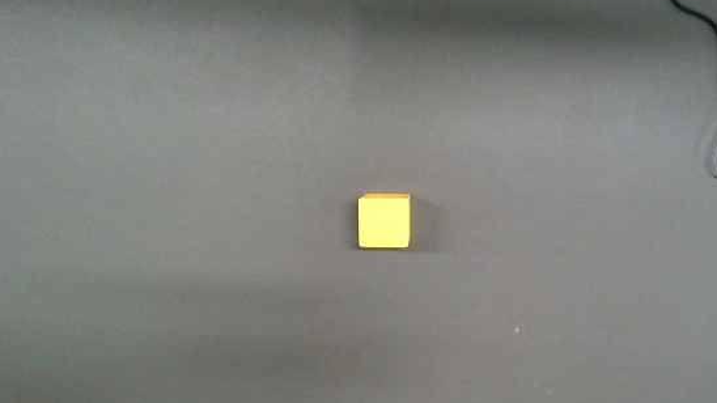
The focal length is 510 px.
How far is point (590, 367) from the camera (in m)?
0.59
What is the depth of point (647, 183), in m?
0.54
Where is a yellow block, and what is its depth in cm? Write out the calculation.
Location: (384, 212)
Opposite edges: (384, 194), (384, 247)
Size in the image = 247 - 194 = 53 px
Physical size ≈ 5.3 cm
Depth = focal length × physical size / size in the image = 510 × 5.3 / 53 = 51.0 cm
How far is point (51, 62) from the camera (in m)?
0.53
